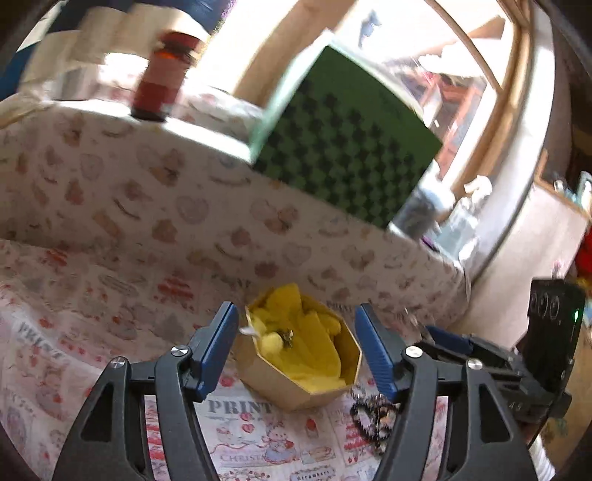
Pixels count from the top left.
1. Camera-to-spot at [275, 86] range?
29.0 cm
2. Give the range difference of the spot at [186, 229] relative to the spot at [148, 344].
7.8 cm
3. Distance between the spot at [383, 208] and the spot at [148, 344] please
27.0 cm
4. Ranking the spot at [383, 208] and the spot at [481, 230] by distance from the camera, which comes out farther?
the spot at [481, 230]
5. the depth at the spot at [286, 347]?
21.4 cm
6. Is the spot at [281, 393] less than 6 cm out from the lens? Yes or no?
no
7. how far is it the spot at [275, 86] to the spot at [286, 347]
36.2 cm
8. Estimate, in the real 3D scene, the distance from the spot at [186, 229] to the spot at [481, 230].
65.5 cm
